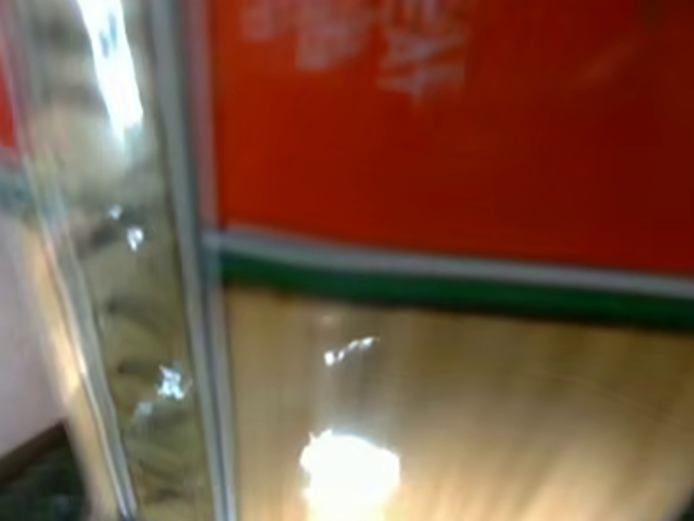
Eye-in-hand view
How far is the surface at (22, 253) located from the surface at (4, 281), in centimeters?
Around 1 centimeter
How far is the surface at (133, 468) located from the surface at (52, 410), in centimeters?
Around 5 centimeters
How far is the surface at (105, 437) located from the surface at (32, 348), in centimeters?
Around 4 centimeters
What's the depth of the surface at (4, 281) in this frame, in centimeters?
Around 10 centimeters
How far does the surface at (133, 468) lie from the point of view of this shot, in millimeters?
Around 83 millimeters
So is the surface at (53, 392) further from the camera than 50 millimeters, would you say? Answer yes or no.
Yes
